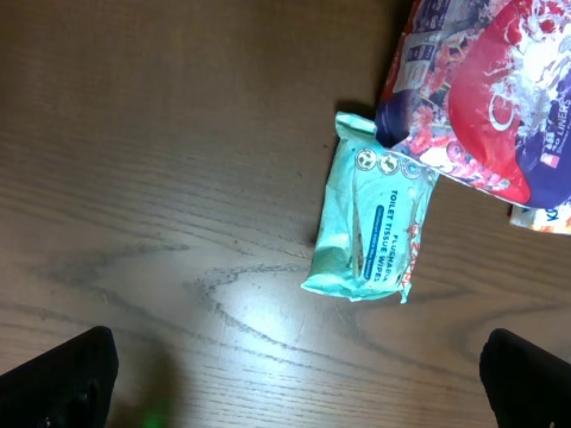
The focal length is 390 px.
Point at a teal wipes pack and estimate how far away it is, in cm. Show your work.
Pixel: (380, 186)
Opposite edges: (325, 202), (423, 221)
Apparent size = sqrt((423 - 325)^2 + (221 - 202)^2) = 100 px
True size: about 6.5 cm
Depth = focal length * true size / apparent size = 390 * 6.5 / 100 = 25.4 cm
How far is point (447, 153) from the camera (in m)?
0.206
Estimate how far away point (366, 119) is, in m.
0.250
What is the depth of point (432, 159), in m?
0.208
